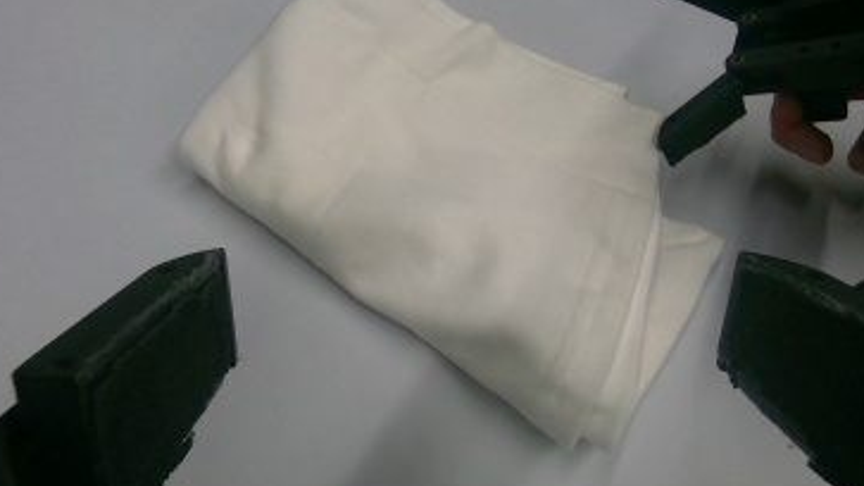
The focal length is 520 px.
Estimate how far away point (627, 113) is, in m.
0.23
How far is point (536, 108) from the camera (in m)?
0.22
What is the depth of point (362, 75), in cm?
21.2
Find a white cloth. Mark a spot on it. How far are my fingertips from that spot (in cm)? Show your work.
Where the fingertips would meet: pixel (477, 265), depth ≈ 11.2 cm
White cloth: pixel (443, 160), depth ≈ 19.9 cm
Forward = object depth - fingertip depth = 19.9 - 11.2 = 8.7 cm
Right of the fingertips ≈ -0.5 cm
Down from the fingertips ≈ -3.5 cm
Total distance = sqrt(forward^2 + right^2 + down^2) = sqrt(8.7^2 + (-0.5)^2 + (-3.5)^2) = 9.4 cm
